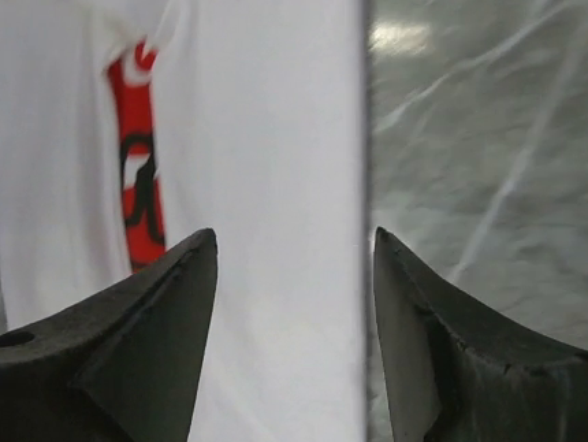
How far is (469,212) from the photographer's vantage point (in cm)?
24.3

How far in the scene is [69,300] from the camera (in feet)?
1.180

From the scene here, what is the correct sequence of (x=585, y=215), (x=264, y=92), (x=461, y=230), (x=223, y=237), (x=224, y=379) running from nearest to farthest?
1. (x=585, y=215)
2. (x=461, y=230)
3. (x=264, y=92)
4. (x=223, y=237)
5. (x=224, y=379)

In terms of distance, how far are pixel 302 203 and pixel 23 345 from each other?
20.5cm

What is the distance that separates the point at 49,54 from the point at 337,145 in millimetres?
188

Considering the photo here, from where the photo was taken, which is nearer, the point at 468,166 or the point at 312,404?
the point at 468,166

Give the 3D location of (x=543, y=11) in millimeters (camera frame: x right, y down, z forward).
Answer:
(102, -85, 209)

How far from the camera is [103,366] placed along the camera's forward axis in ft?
0.243

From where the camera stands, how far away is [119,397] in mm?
81

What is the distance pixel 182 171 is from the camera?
0.982 feet

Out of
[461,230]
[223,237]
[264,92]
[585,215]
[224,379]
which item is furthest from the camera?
[224,379]

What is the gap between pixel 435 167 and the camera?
0.244 metres

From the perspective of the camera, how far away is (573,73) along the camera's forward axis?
211mm

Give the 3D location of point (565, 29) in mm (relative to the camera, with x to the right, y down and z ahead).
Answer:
(110, -78, 208)

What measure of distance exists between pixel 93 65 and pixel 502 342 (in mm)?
293

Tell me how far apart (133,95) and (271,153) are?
0.090 m

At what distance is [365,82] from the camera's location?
0.809 feet

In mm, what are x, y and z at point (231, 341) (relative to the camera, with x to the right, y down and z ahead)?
(-35, 68, 314)

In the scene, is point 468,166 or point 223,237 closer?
point 468,166

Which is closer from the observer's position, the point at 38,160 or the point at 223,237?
the point at 223,237

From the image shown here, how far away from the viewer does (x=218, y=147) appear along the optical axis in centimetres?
28.6

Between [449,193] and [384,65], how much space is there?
0.066 meters

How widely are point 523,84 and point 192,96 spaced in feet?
0.541
